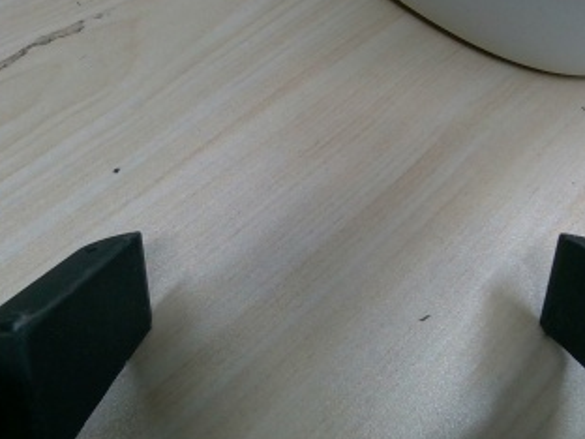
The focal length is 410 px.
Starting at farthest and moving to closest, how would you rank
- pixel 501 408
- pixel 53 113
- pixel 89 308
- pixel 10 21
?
1. pixel 10 21
2. pixel 53 113
3. pixel 501 408
4. pixel 89 308

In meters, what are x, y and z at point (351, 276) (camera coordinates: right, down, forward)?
(0.015, 0.014, 0.102)

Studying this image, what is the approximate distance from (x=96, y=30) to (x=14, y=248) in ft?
0.273

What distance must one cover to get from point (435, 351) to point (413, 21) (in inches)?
4.48

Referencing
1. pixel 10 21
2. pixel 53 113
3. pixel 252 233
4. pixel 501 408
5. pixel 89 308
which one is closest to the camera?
pixel 89 308

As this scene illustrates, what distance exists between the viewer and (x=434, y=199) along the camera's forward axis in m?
0.111

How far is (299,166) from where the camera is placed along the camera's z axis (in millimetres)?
117

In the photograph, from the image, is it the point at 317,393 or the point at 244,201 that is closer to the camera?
the point at 317,393

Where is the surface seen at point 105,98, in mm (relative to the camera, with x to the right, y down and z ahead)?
(-59, -39, 132)

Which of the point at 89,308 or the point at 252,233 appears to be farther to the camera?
the point at 252,233

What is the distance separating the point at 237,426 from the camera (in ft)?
0.289

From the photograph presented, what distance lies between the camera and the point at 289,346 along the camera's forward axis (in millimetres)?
95

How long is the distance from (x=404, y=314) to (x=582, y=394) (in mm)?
42

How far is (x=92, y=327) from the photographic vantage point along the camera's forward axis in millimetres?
67

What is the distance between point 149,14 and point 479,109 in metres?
0.120

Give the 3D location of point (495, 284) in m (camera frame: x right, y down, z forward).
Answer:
(0.051, 0.016, 0.099)

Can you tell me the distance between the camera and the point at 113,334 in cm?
7.2

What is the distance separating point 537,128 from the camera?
0.120 metres

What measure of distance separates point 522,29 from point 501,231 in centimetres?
6.3

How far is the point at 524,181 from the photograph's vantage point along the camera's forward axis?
11.2 cm

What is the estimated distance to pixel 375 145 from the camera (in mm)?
120

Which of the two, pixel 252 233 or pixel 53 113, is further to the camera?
pixel 53 113
